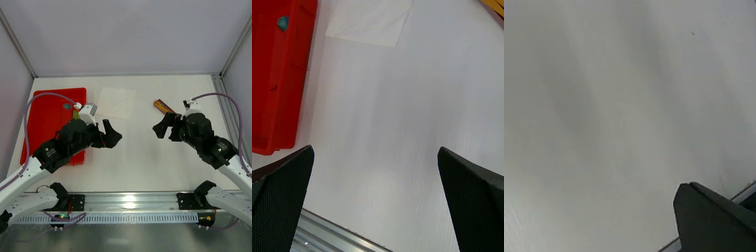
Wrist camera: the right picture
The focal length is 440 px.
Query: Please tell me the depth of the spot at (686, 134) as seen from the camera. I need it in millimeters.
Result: 554 mm
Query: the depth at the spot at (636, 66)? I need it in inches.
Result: 20.4 in
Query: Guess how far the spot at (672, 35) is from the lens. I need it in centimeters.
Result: 56.9 cm
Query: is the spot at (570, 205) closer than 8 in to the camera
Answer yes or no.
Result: No
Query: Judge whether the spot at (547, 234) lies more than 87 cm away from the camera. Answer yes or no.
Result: No
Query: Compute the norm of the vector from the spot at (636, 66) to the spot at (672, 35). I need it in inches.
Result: 3.2 in
